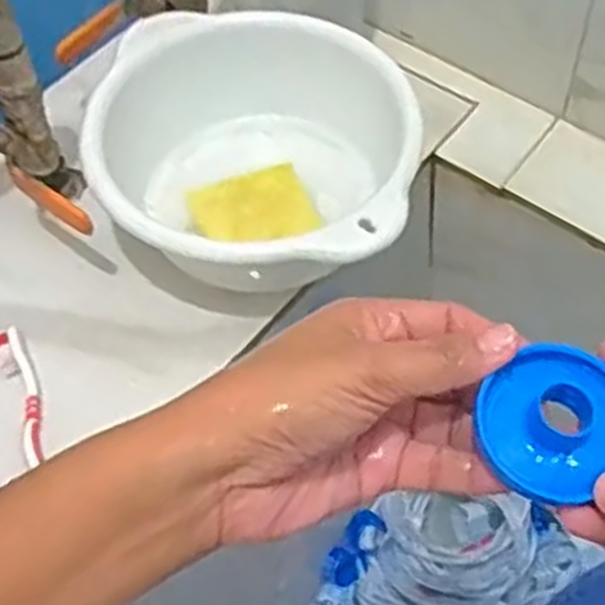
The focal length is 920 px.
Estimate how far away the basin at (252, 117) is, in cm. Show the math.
Opposite edges: (79, 152), (422, 152)
Actual size ~ 22.0 cm
Size in the image = 422 - 79 = 343 px
Distance = focal length * actual size / size in the image = 920 * 22.0 / 343 = 59.0 cm
